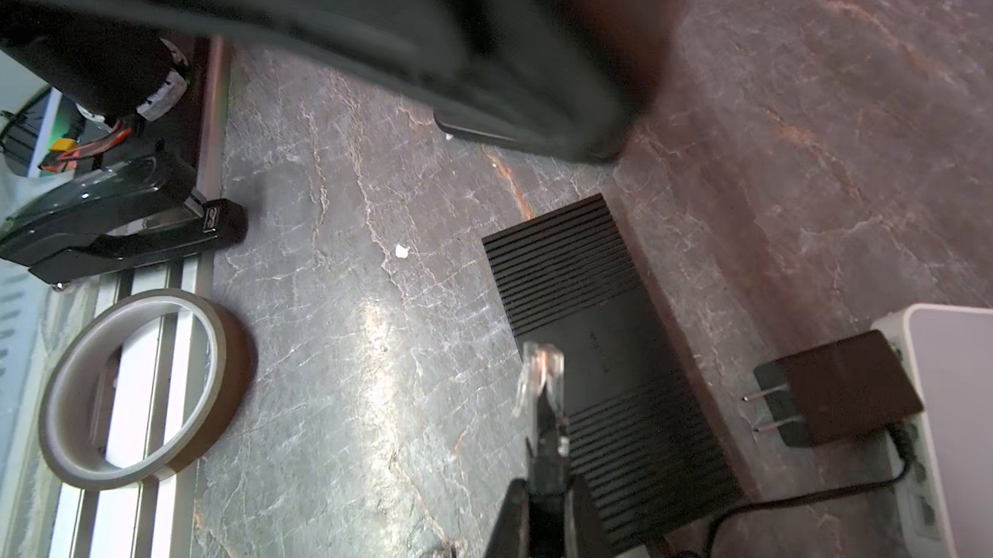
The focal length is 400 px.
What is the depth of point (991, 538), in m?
0.148
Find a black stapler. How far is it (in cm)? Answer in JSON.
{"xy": [140, 183], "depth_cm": 19.5}
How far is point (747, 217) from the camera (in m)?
0.223
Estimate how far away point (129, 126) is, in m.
0.250
